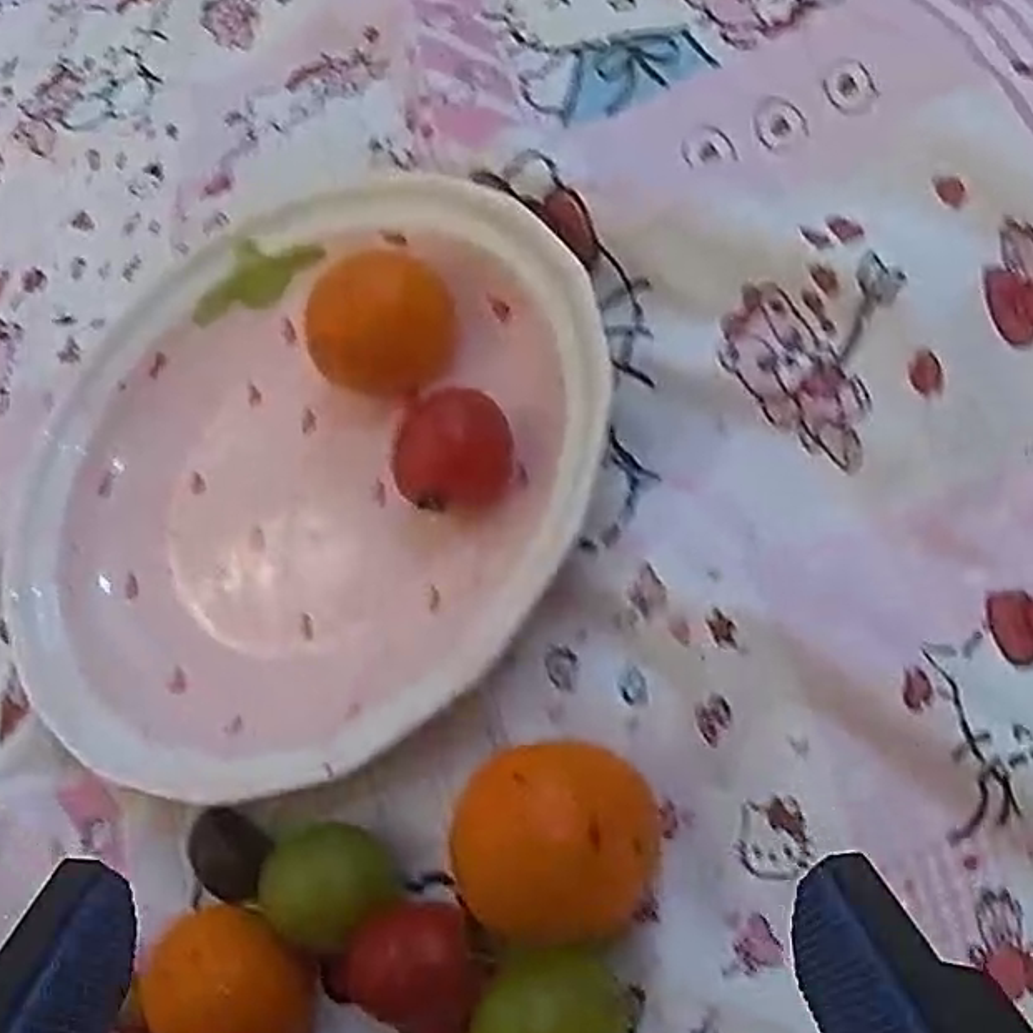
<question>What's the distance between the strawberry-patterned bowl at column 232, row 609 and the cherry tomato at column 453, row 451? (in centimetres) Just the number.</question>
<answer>8.6</answer>
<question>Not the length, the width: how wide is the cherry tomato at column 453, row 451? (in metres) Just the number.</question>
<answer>0.031</answer>
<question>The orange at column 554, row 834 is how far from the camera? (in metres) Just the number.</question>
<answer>0.191</answer>
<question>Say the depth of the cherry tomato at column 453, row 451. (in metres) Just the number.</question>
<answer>0.259</answer>
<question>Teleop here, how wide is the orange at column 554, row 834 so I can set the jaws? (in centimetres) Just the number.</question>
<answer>4.2</answer>
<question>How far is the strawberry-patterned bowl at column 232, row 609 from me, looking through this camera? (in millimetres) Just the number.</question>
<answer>298</answer>
